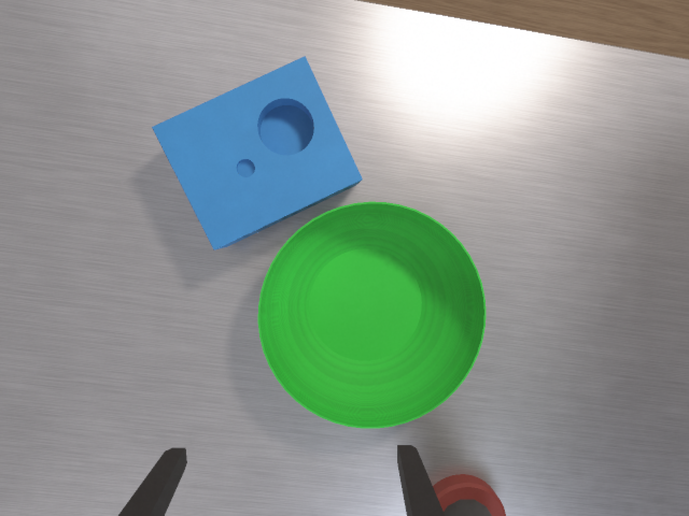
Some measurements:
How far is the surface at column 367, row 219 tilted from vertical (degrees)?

37

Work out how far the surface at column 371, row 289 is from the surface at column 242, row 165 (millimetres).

180

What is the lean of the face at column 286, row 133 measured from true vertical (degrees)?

90

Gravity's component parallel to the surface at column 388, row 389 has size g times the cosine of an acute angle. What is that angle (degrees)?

41

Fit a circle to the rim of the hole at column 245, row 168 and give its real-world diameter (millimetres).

16

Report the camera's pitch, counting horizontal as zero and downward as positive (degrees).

84

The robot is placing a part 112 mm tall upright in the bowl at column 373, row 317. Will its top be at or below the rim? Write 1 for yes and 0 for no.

0

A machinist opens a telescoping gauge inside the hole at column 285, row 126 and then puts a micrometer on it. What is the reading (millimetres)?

49

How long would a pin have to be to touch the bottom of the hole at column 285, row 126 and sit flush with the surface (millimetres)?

24

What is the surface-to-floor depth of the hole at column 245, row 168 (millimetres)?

5

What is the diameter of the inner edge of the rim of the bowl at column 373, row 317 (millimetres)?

203

